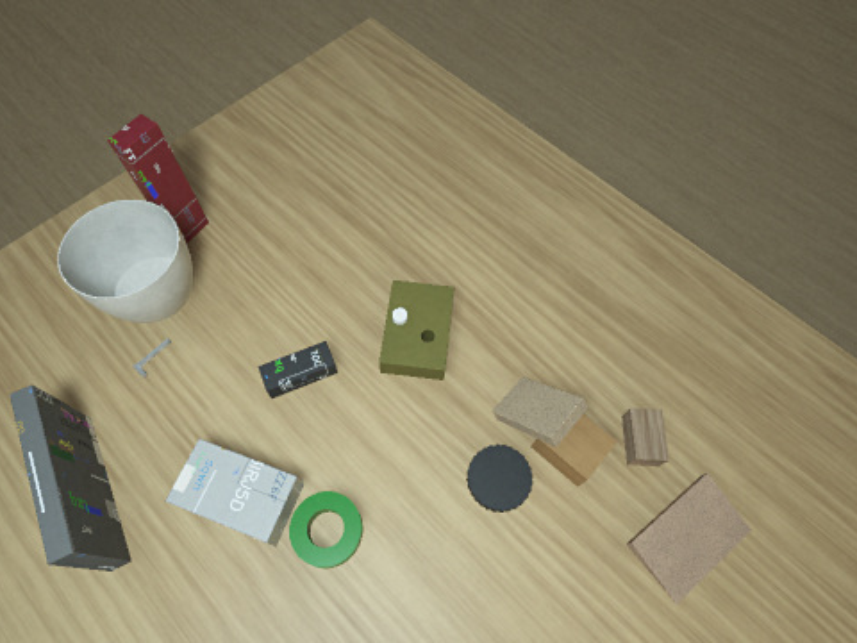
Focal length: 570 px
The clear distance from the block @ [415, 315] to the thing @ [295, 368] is 1.7 in.
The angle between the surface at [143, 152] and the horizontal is 90°.
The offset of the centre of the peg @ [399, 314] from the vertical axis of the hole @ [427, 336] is 1.3 in.
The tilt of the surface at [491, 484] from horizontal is 0°.
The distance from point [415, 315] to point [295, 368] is 5.1 in.
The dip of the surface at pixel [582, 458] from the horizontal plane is 1°.
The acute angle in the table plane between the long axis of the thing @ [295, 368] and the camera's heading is 63°.
